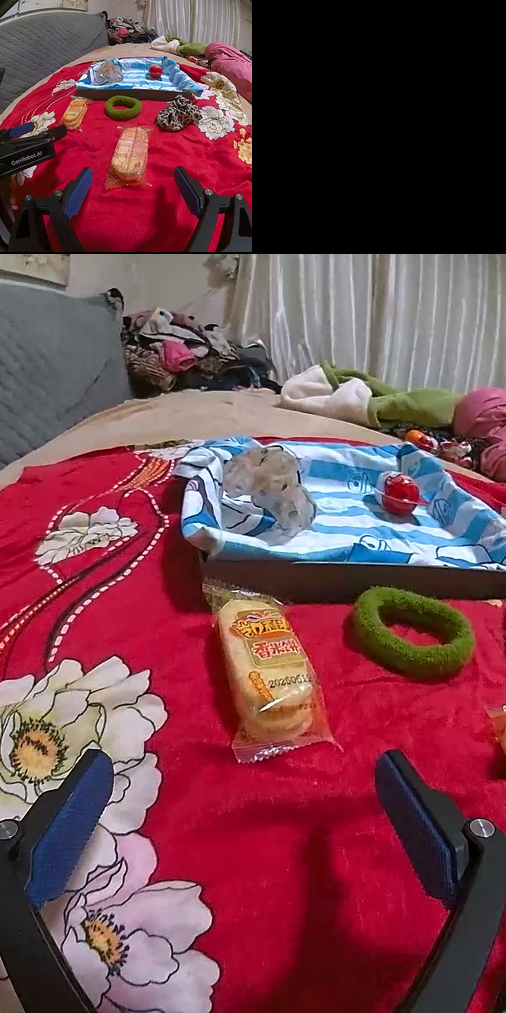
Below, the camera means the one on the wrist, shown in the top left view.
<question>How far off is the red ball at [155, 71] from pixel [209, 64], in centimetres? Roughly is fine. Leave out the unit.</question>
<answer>54</answer>
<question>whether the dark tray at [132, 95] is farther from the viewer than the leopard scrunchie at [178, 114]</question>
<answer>yes</answer>
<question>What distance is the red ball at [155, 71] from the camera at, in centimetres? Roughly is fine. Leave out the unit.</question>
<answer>36</answer>
